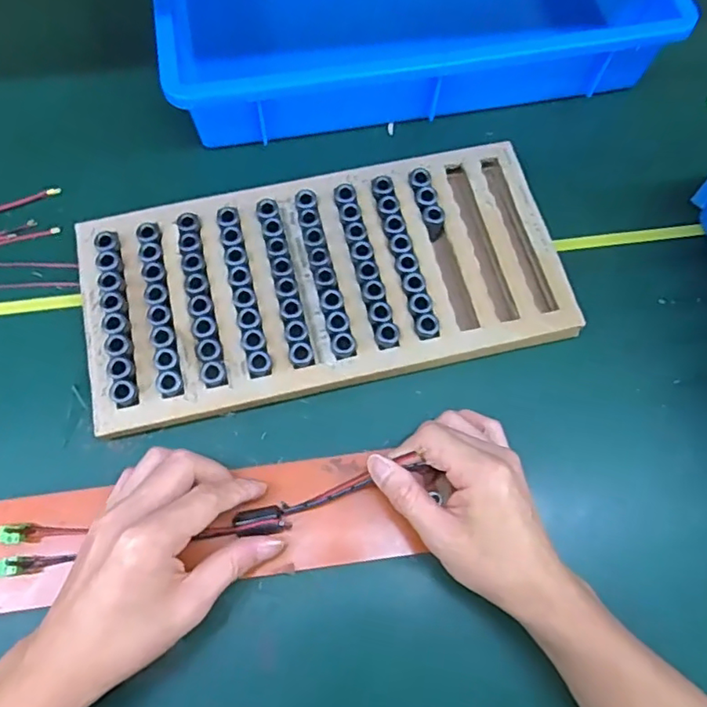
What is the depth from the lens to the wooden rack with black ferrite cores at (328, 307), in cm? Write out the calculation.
Edges: (84, 333), (549, 233)
Actual span parallel to the image plane ≈ 37.4 cm
Span in pixels = √((549 − 84)² + (333 − 233)²) = 476 px
Focal length ≈ 570 px
Distance from the camera = focal length × actual span ÷ span in pixels = 570 × 37.4 ÷ 476 = 44.8 cm
